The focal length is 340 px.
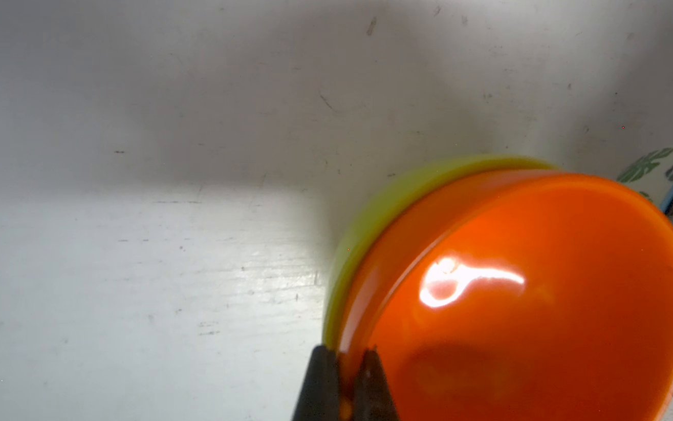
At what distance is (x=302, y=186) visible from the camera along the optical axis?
15.0 centimetres

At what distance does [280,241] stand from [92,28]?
0.10m

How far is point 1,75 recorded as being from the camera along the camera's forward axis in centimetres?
11.8

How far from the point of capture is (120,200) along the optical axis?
0.14 metres

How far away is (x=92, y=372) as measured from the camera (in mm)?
158

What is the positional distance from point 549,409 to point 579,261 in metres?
0.05

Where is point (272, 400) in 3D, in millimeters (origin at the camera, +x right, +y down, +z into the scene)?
(-31, 86, 181)

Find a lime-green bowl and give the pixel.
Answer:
(393,206)

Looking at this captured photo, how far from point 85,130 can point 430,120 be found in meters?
0.14

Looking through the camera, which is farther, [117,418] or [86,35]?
[117,418]

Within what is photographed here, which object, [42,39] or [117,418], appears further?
[117,418]

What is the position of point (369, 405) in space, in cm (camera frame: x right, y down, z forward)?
(0.7, 3.8, 7.7)

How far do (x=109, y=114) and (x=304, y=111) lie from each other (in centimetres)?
7.2

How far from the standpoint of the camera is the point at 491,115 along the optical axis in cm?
15.5

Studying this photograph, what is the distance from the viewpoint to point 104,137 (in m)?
0.13

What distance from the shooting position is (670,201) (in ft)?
0.41

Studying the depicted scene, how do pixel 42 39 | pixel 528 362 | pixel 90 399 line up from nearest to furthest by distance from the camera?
pixel 42 39 < pixel 528 362 < pixel 90 399

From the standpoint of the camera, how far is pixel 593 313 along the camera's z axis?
0.12 metres
